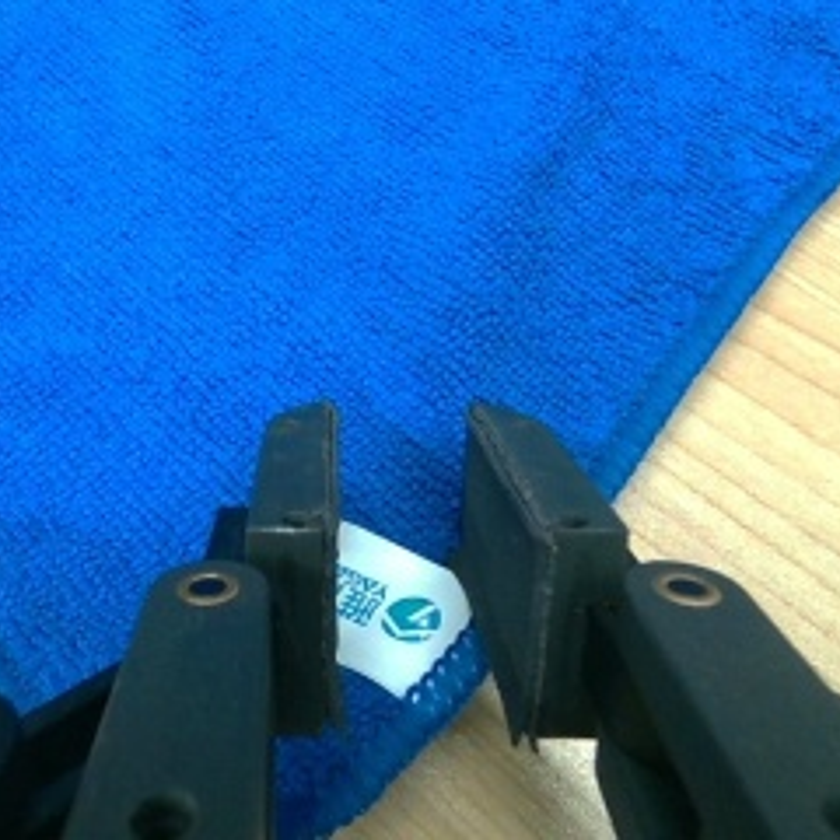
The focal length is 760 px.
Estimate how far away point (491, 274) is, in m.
0.113
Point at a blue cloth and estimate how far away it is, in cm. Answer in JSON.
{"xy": [50, 232], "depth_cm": 12.3}
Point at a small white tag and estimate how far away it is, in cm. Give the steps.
Pixel: (400, 596)
Opposite edges: (358, 670), (414, 553)
Apparent size = sqrt((414 - 358)^2 + (670 - 553)^2) = 130 px
Physical size ≈ 1.6 cm
Distance = focal length * physical size / apparent size = 760 * 1.6 / 130 = 9.4 cm
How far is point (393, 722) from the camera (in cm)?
8.7
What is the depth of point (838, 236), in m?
0.135
